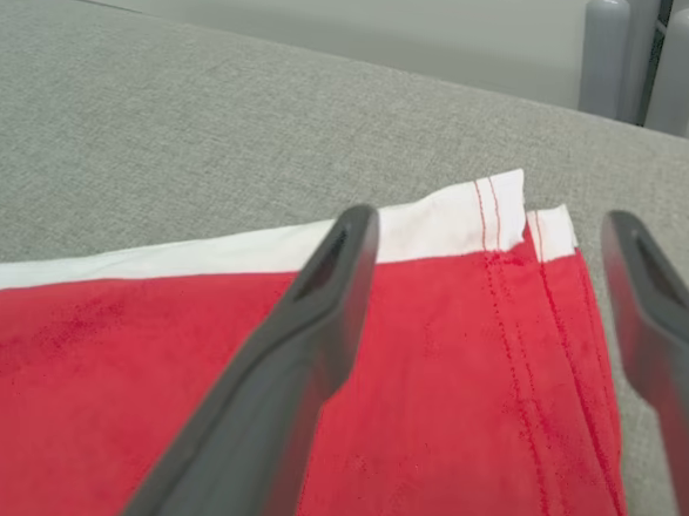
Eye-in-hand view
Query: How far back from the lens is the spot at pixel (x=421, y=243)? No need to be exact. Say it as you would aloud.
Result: Twenty-one centimetres
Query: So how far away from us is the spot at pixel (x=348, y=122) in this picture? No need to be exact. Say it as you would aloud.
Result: Twenty-six centimetres
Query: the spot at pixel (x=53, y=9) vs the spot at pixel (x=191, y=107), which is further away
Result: The spot at pixel (x=53, y=9)
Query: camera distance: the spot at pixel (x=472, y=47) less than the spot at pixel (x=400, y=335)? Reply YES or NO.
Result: NO
